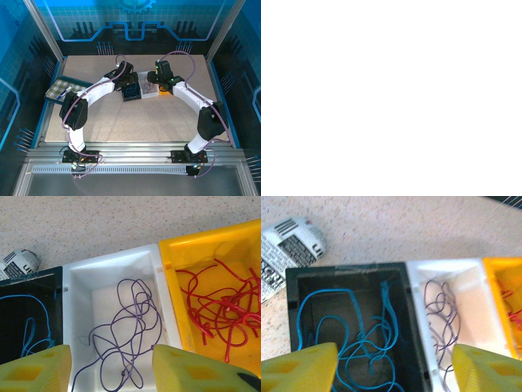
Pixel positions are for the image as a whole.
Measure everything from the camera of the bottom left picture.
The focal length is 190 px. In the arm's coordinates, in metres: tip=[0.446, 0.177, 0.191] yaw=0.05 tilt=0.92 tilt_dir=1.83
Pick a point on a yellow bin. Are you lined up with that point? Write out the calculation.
Yellow bin: pixel (205, 245)
Going straight down, the gripper lands at: (146, 364)
Gap right in the image ≈ 0.084 m
Gap up in the image ≈ 0.119 m
Image right, in the arm's axes = (cos(yaw), sin(yaw)) = (cos(0.05), sin(0.05)) = (0.999, 0.050)
Image up, in the arm's axes = (-sin(yaw), cos(yaw)) = (-0.050, 0.999)
Move = gap right × image right + gap up × image up = 0.084 × (0.999, 0.050) + 0.119 × (-0.050, 0.999) = (0.078, 0.123) m
New position = tip + move = (0.446, 0.177) + (0.078, 0.123) = (0.524, 0.300) m
Distance to move = √(0.078² + 0.123²) = 0.146 m
Lined up (within 0.02 m)? 0.146 ≥ 0.02, so no
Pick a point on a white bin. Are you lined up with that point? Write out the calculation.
White bin: pixel (108, 269)
Going straight down, the gripper lands at: (146, 364)
Gap right in the image ≈ -0.031 m
Gap up in the image ≈ 0.108 m
Image right, in the arm's axes = (cos(yaw), sin(yaw)) = (cos(0.05), sin(0.05)) = (0.999, 0.050)
Image up, in the arm's axes = (-sin(yaw), cos(yaw)) = (-0.050, 0.999)
Move = gap right × image right + gap up × image up = -0.031 × (0.999, 0.050) + 0.108 × (-0.050, 0.999) = (-0.036, 0.106) m
New position = tip + move = (0.446, 0.177) + (-0.036, 0.106) = (0.410, 0.283) m
Distance to move = √((-0.036)² + 0.106²) = 0.112 m
Lined up (within 0.02 m)? 0.112 ≥ 0.02, so no
